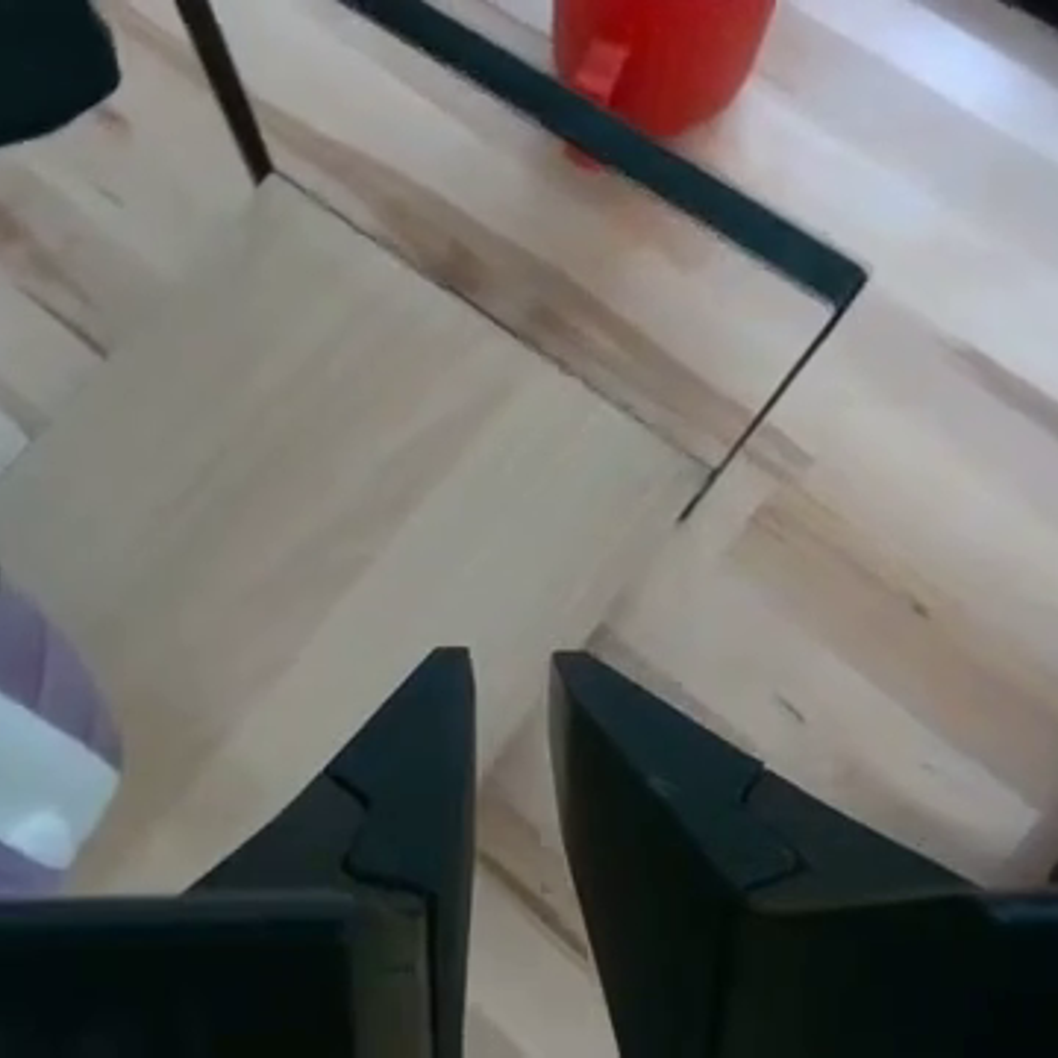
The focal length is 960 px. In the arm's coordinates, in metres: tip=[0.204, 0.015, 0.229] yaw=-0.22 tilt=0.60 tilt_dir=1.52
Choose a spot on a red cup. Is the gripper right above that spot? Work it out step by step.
Red cup: pixel (653, 54)
Where the gripper would land: (547, 731)
Gap right in the picture ≈ 0.044 m
Gap up in the picture ≈ 0.233 m
Picture right, in the arm's axes = (cos(yaw), sin(yaw)) = (cos(-0.22), sin(-0.22)) = (0.976, -0.218)
Picture up, in the arm's axes = (-sin(yaw), cos(yaw)) = (0.218, 0.976)
Move = gap right · picture right + gap up · picture up = 0.044 · (0.976, -0.218) + 0.233 · (0.218, 0.976) = (0.094, 0.218) m
Goal = tip + move = (0.204, 0.015) + (0.094, 0.218) = (0.298, 0.233) m
Distance to move = √(0.094² + 0.218²) = 0.237 m
Lined up (within 0.02 m)? 0.237 ≥ 0.02, so no
